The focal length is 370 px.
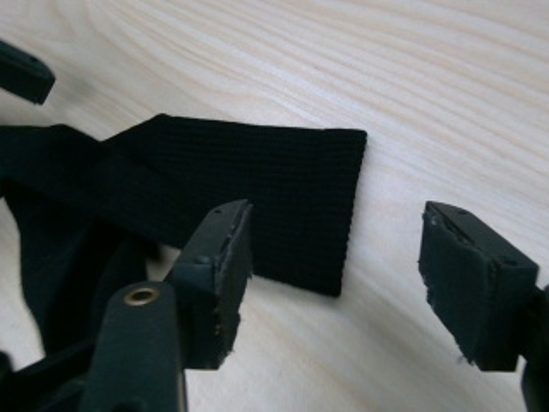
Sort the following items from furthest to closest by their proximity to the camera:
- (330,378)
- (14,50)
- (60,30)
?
(60,30) → (14,50) → (330,378)

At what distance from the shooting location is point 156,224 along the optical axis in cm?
17.0

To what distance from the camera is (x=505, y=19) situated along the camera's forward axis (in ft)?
0.58

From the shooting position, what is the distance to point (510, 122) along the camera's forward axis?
0.15 meters

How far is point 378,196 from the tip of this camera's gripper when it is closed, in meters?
0.05

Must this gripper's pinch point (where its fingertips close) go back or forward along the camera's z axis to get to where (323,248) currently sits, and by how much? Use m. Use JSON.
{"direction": "forward", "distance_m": 0.040}

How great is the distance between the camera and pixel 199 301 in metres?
0.07

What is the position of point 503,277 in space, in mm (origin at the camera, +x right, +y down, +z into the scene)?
(42, 13, 65)

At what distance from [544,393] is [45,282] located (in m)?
0.18

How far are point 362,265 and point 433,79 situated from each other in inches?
3.80

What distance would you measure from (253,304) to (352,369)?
45 mm

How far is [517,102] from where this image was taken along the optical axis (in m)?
0.16

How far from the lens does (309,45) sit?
0.20 meters

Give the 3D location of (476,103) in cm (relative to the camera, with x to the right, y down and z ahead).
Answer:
(9.1, -4.6, 16.2)

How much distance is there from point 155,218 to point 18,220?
70 millimetres

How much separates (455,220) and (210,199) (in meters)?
0.12

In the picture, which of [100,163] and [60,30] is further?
[60,30]

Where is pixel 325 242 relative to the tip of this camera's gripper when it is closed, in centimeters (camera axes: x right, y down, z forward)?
(0.3, 0.9, 4.0)

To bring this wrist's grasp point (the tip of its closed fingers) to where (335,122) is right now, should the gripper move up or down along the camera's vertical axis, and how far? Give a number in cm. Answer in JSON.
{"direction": "up", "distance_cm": 4.6}

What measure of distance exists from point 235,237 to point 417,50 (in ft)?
0.50

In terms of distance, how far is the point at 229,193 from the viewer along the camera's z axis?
173 millimetres

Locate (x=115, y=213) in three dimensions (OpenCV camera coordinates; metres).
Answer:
(-0.071, 0.003, 0.174)

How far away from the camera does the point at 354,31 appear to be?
19.5cm

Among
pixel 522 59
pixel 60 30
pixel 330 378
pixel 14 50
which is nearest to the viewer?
pixel 330 378

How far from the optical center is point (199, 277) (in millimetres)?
72

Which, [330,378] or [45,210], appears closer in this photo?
[330,378]

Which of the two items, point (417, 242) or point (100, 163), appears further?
point (100, 163)
